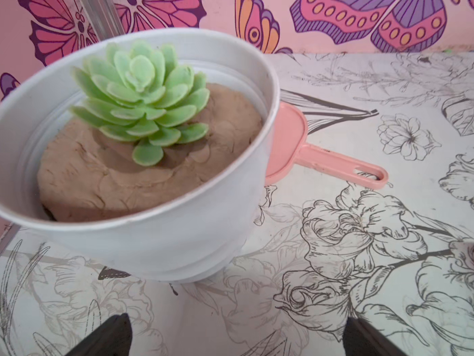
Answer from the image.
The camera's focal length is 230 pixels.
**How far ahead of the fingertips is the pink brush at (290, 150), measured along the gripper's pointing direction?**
Around 16.4 cm.

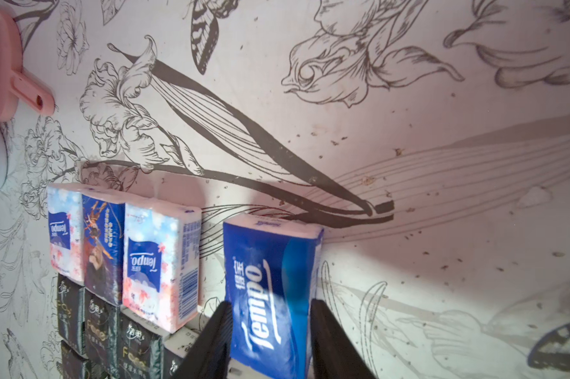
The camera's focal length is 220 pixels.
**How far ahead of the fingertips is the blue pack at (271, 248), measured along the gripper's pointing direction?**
Around 1.6 cm.

